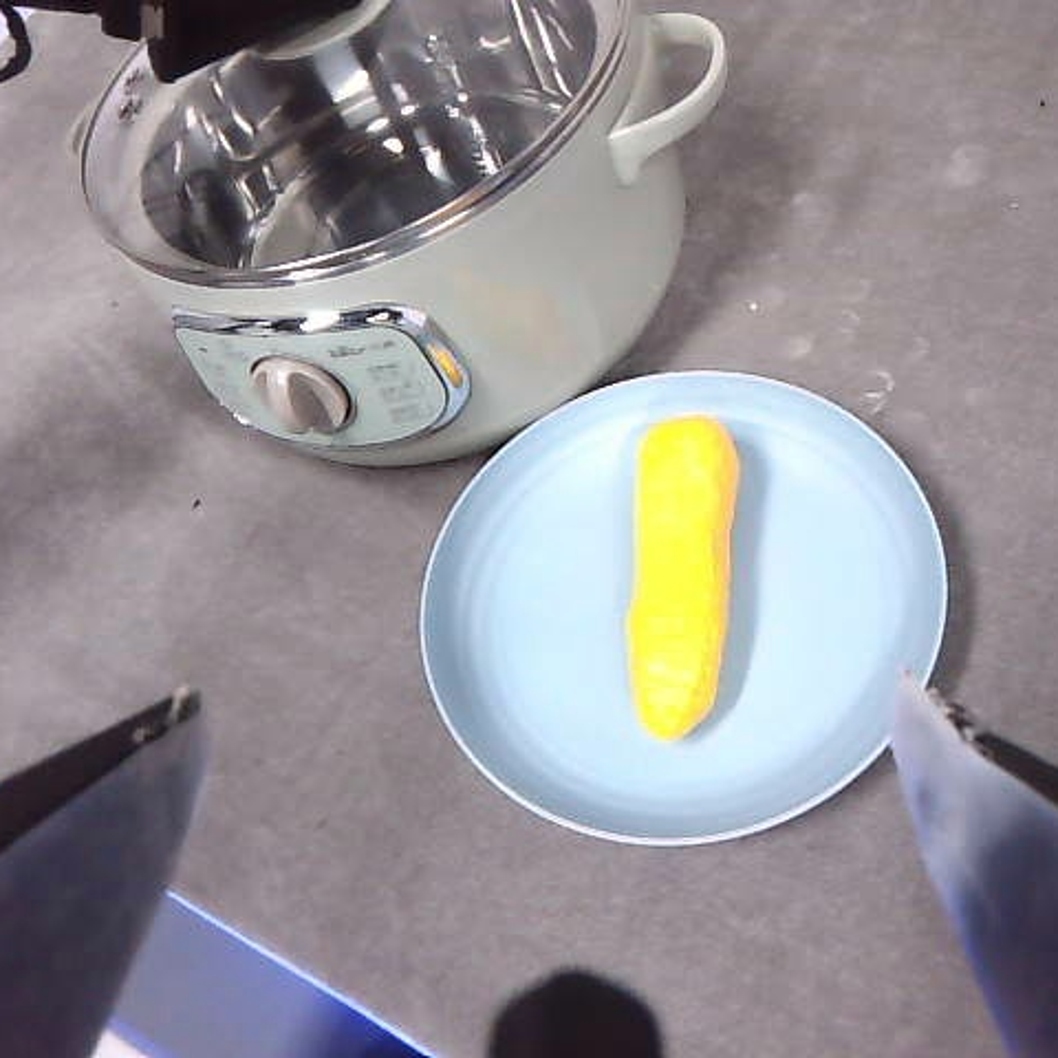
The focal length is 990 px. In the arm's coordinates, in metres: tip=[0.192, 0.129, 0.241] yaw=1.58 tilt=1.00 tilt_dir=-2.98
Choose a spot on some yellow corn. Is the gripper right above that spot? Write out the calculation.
Yellow corn: pixel (686, 474)
Where the gripper would land: (718, 1016)
Error right in the picture ≈ 0.009 m, after correcting for the viewing angle (in raw pixels, the point is left of the landing spot)
Error up in the picture ≈ 0.182 m
Picture right, in the arm's axes = (cos(yaw), sin(yaw)) = (cos(1.58), sin(1.58)) = (-0.009, 1.000)
Picture up, in the arm's axes = (-sin(yaw), cos(yaw)) = (-1.000, -0.009)
Move = error right × picture right + error up × picture up = 0.009 × (-0.009, 1.000) + 0.182 × (-1.000, -0.009) = (-0.182, 0.007) m
Target = tip + move = (0.192, 0.129) + (-0.182, 0.007) = (0.010, 0.136) m
Distance to move = √((-0.182)² + 0.007²) = 0.182 m
Lined up (within 0.02 m)? 0.182 ≥ 0.02, so no
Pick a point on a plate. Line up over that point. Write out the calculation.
Plate: pixel (838, 552)
Where the gripper would land: (718, 1016)
Error right in the picture ≈ 0.062 m
Error up in the picture ≈ 0.160 m
Picture right, in the arm's axes = (cos(yaw), sin(yaw)) = (cos(1.58), sin(1.58)) = (-0.009, 1.000)
Picture up, in the arm's axes = (-sin(yaw), cos(yaw)) = (-1.000, -0.009)
Move = error right × picture right + error up × picture up = 0.062 × (-0.009, 1.000) + 0.160 × (-1.000, -0.009) = (-0.161, 0.061) m
Target = tip + move = (0.192, 0.129) + (-0.161, 0.061) = (0.031, 0.190) m
Distance to move = √((-0.161)² + 0.061²) = 0.172 m
Already lined up (within 0.02 m)? 0.172 ≥ 0.02, so no
